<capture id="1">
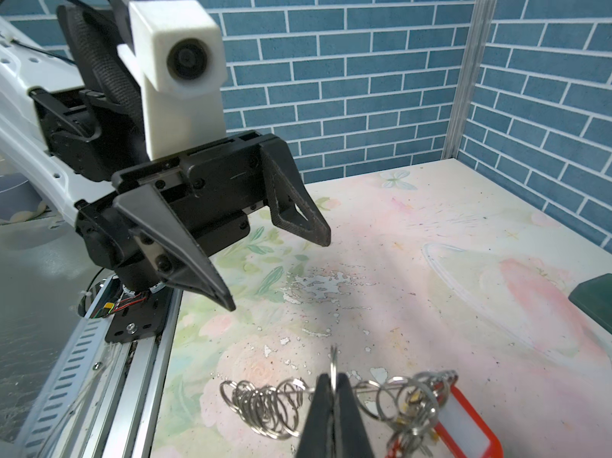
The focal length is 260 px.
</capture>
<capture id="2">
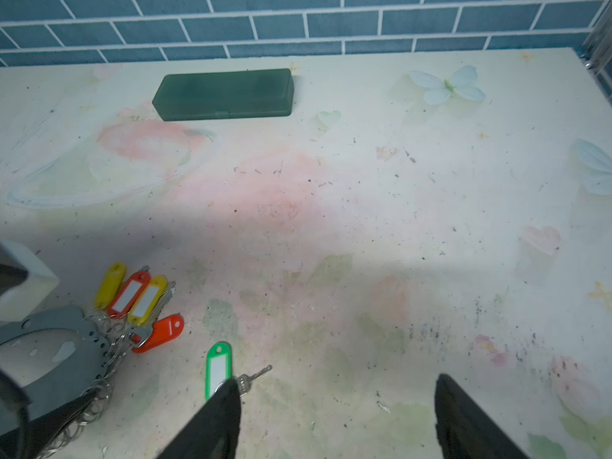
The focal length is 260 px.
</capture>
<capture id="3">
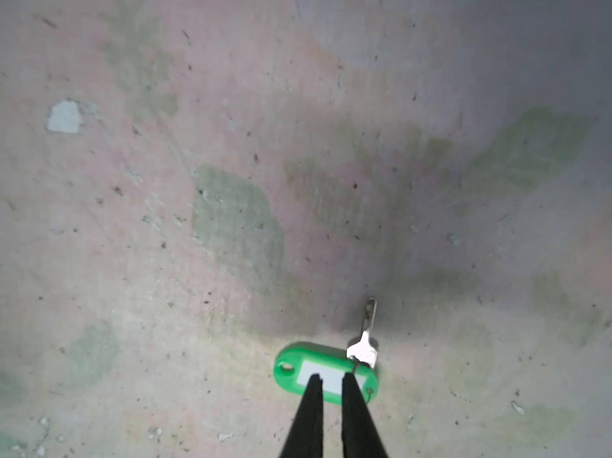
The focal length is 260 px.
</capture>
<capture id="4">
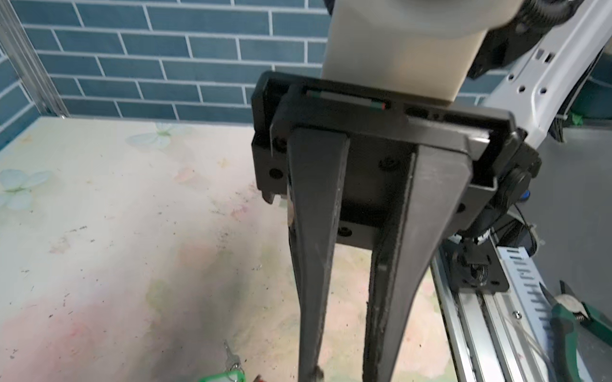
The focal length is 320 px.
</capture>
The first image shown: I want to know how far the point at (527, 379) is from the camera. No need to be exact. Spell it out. twenty-seven centimetres
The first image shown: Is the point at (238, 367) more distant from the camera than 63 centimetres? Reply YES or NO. NO
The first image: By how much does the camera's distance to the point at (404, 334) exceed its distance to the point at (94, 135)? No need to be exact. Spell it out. ten centimetres
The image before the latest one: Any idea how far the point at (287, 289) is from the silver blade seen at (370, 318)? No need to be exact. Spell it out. four centimetres
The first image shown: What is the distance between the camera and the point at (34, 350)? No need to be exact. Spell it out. thirty-eight centimetres
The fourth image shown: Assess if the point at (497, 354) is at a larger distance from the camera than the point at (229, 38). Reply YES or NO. NO
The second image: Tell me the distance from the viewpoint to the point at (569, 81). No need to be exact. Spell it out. thirty-six centimetres
